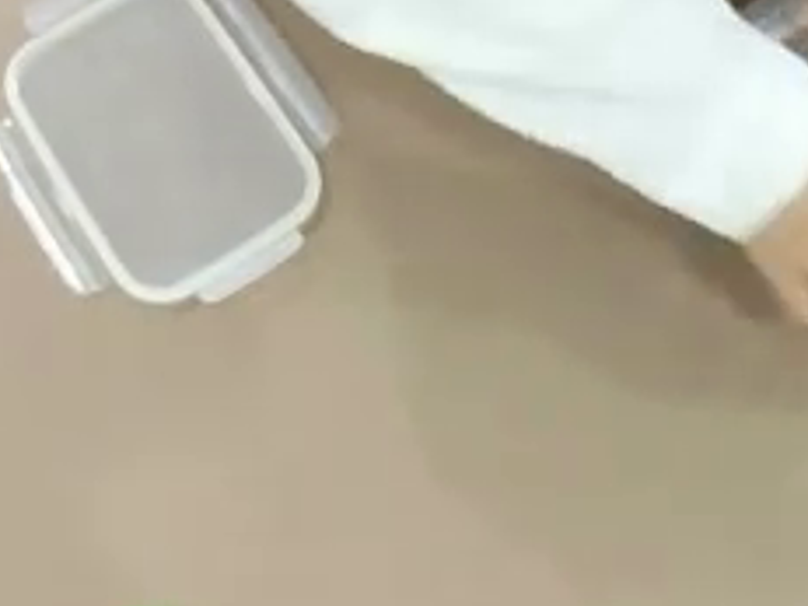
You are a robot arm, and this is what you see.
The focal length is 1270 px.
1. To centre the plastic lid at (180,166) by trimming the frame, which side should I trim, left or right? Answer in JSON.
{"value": "right"}
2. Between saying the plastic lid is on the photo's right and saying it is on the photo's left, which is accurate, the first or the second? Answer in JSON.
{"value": "the second"}
